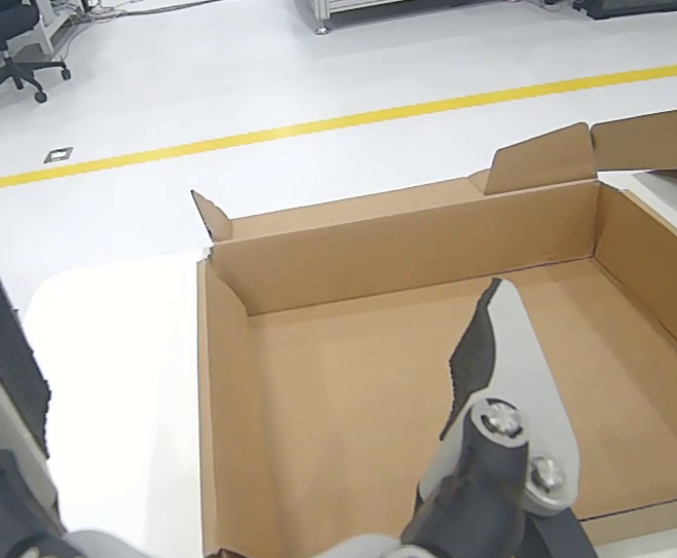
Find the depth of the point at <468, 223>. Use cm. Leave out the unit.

41

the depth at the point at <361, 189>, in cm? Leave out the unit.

181

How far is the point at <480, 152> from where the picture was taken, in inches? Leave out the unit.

76

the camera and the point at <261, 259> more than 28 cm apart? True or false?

True.

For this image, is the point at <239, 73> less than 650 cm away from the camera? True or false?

True.

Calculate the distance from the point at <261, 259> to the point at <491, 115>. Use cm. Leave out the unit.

197

